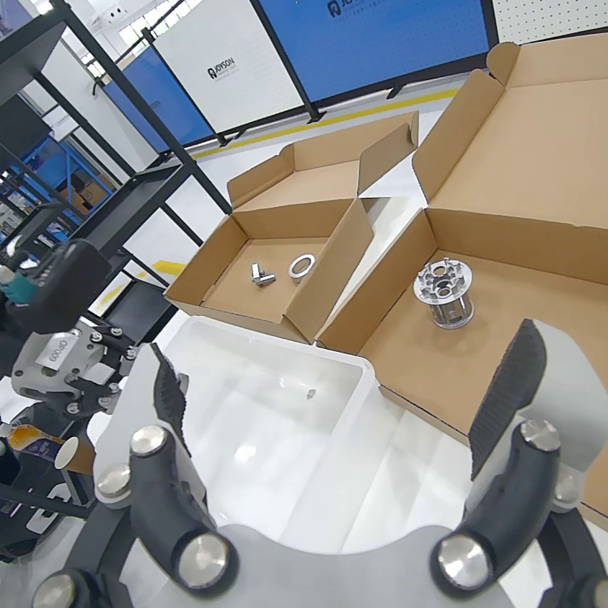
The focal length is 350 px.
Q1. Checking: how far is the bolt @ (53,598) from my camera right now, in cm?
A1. approximately 6 cm

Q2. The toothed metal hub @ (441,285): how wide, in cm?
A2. approximately 5 cm

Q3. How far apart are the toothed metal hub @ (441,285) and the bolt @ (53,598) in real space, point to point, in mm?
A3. approximately 315 mm

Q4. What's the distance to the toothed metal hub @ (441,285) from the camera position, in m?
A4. approximately 0.33 m

